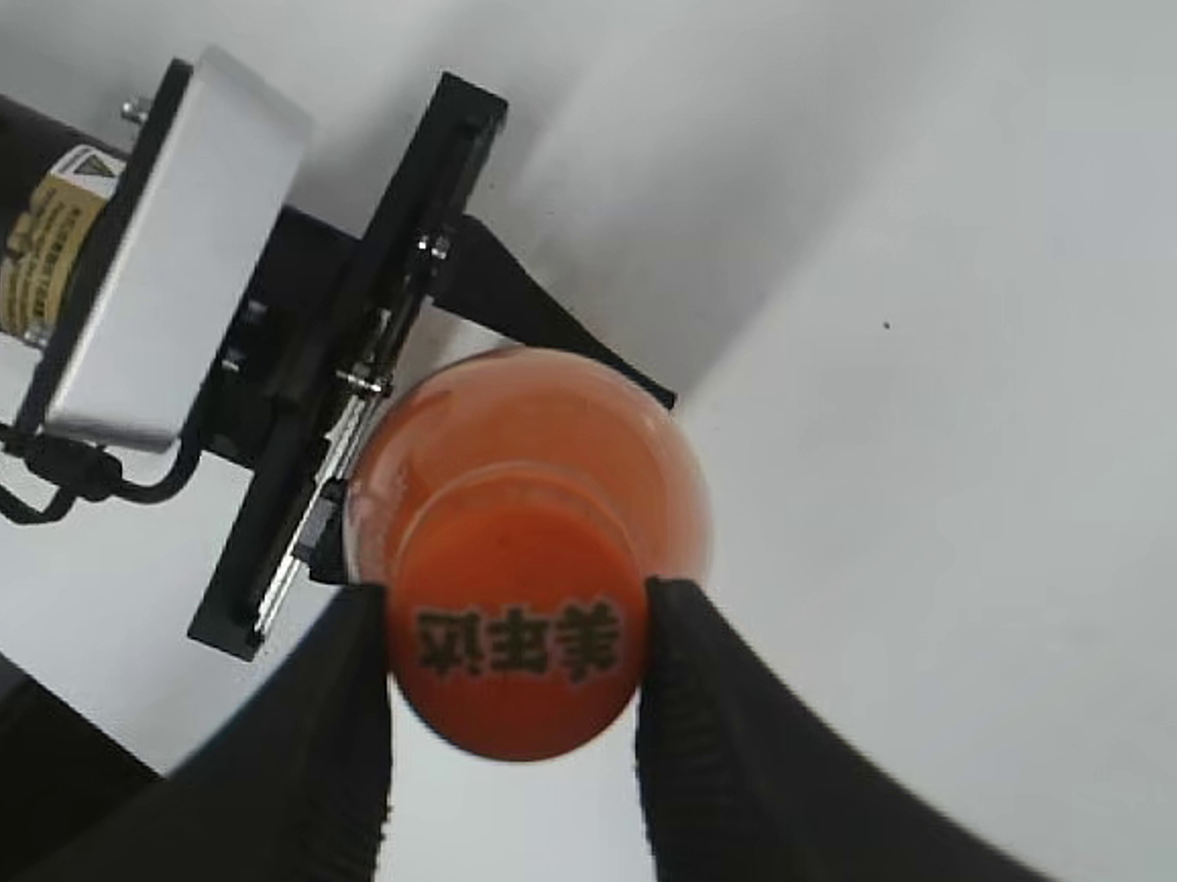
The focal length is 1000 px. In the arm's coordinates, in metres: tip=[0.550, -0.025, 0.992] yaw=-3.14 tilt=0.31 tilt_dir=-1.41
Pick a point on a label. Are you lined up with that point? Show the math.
Label: pixel (47, 235)
Where the gripper would land: (521, 661)
Gap right in the image ≈ -0.113 m
Gap up in the image ≈ 0.061 m
Image right, in the arm's axes = (cos(yaw), sin(yaw)) = (cos(-3.14), sin(-3.14)) = (-1.000, -0.002)
Image up, in the arm's axes = (-sin(yaw), cos(yaw)) = (0.002, -1.000)
Move = gap right · image right + gap up · image up = -0.113 · (-1.000, -0.002) + 0.061 · (0.002, -1.000) = (0.113, -0.061) m
New position = tip + move = (0.550, -0.025) + (0.113, -0.061) = (0.663, -0.086) m
Distance to move = √(0.113² + (-0.061)²) = 0.128 m
Lined up (within 0.02 m)? 0.128 ≥ 0.02, so no
